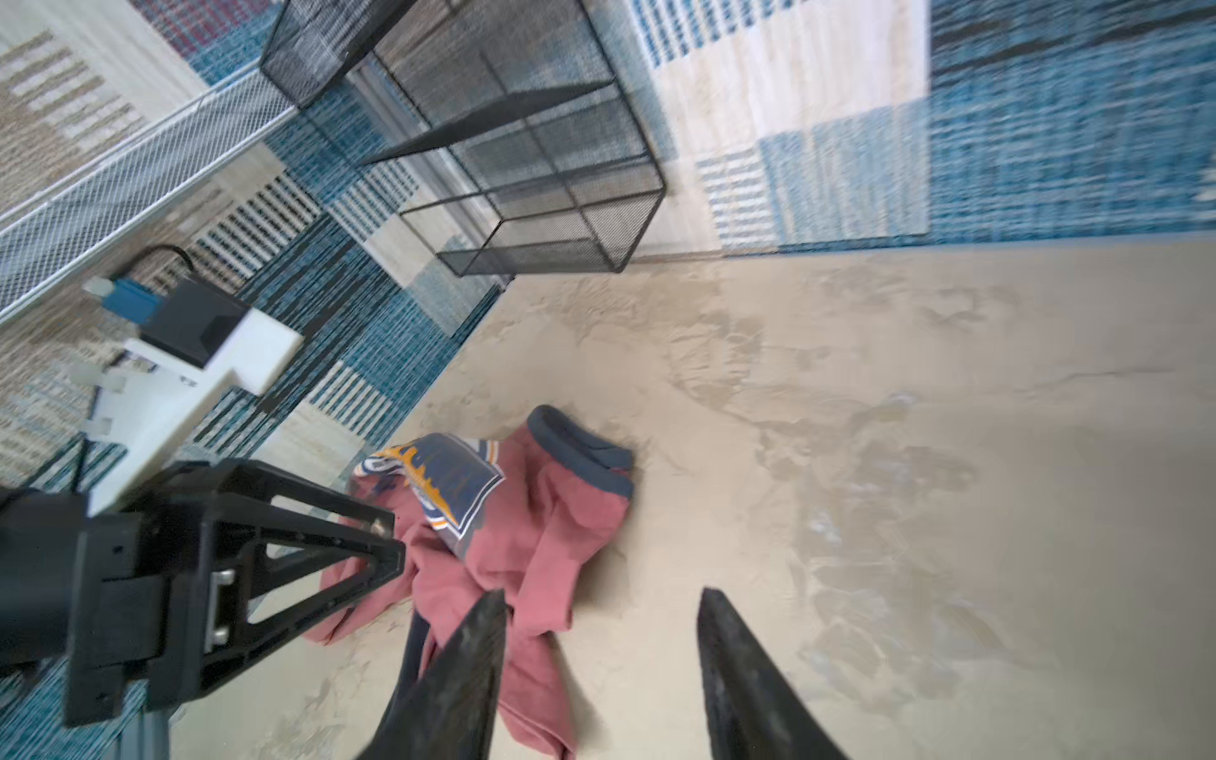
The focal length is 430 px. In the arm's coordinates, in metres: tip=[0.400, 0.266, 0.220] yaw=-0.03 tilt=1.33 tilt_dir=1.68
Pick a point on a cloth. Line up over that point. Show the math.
Cloth: pixel (508, 510)
Spot straight below the gripper: below the picture
Offset right in the picture ≈ -0.158 m
Offset up in the picture ≈ 0.147 m
Picture right, in the arm's axes = (cos(yaw), sin(yaw)) = (cos(-0.03), sin(-0.03)) = (1.000, -0.030)
Picture up, in the arm's axes = (-sin(yaw), cos(yaw)) = (0.030, 1.000)
Move = offset right * picture right + offset up * picture up = -0.158 * (1.000, -0.030) + 0.147 * (0.030, 1.000) = (-0.154, 0.152) m
New position = tip + move = (0.400, 0.266) + (-0.154, 0.152) = (0.246, 0.418) m
Distance to move = sqrt((-0.154)^2 + 0.152^2) = 0.216 m
Already lined up (within 0.02 m)? 0.216 >= 0.02, so no
